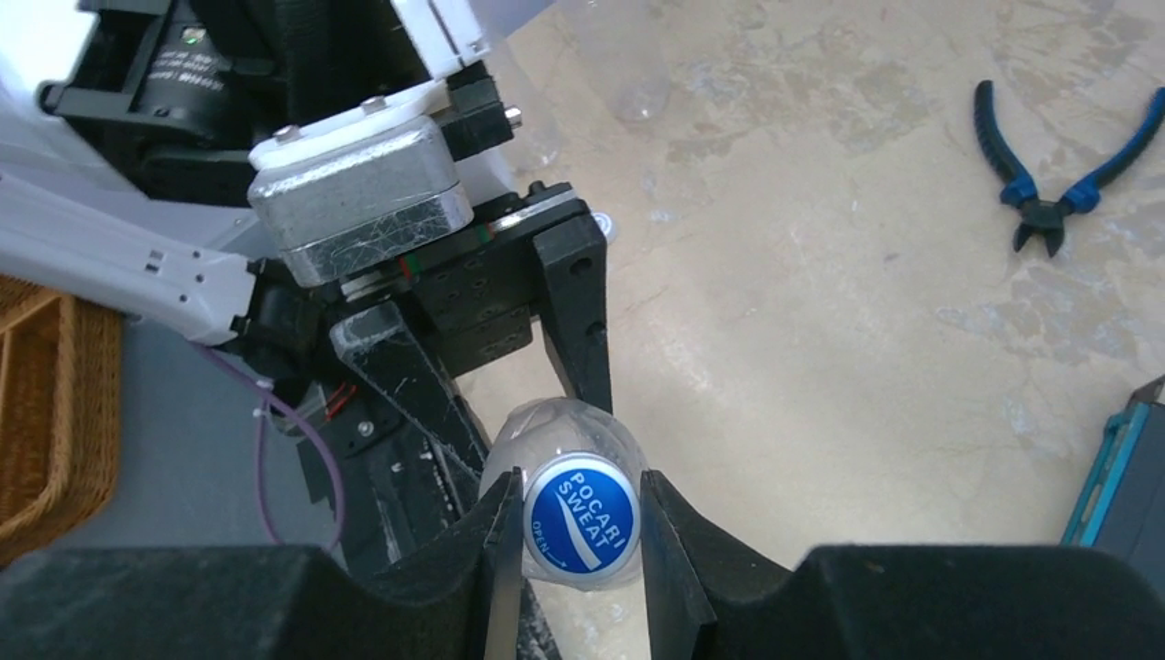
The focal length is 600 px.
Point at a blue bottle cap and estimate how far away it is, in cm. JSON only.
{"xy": [580, 516], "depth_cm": 13.7}
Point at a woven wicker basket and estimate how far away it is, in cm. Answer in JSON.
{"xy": [58, 330], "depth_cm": 73.4}
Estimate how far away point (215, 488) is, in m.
0.60
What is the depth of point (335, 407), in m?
0.57
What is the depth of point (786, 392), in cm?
44.7
